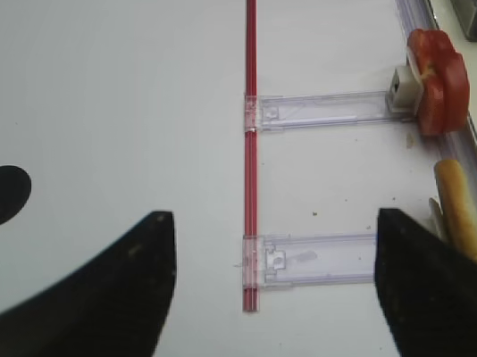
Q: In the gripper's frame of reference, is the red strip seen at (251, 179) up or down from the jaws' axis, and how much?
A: It's 9.8 cm down in the gripper's frame.
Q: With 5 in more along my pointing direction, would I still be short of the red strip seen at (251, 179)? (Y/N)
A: Y.
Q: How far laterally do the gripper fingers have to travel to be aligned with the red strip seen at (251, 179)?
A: That's 1.7 cm left.
